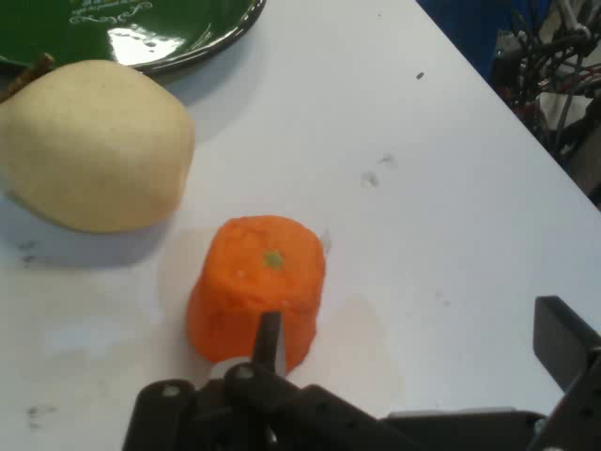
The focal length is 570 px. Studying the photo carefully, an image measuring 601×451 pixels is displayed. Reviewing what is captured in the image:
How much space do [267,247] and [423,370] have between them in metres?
0.098

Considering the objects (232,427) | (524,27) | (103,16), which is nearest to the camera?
(232,427)

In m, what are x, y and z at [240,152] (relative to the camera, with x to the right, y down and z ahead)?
(-0.034, -0.041, 0.323)

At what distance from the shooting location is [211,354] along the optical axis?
0.235m

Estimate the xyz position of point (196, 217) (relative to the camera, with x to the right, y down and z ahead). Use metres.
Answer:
(-0.054, -0.004, 0.291)

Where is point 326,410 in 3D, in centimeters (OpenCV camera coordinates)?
(0.5, 3.5, 10.8)

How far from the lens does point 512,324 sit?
0.950 ft

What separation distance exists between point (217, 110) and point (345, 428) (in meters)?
0.265

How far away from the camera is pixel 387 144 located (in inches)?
13.74

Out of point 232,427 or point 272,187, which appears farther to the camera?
point 272,187

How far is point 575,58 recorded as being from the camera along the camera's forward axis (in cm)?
72.4

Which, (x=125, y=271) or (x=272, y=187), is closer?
(x=125, y=271)

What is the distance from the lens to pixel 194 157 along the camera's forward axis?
0.314 meters

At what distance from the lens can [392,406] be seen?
0.828 ft

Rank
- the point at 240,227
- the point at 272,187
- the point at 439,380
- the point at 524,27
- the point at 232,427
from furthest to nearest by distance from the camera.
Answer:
the point at 524,27 → the point at 272,187 → the point at 439,380 → the point at 240,227 → the point at 232,427

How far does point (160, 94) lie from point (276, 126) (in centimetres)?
9.7

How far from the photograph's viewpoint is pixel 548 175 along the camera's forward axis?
1.179ft

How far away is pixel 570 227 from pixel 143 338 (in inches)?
9.76

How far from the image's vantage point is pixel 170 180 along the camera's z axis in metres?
0.251

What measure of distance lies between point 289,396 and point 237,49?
301 mm

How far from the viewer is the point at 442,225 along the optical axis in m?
0.320

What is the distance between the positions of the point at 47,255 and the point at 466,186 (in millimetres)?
231

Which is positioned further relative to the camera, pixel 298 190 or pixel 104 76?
pixel 298 190
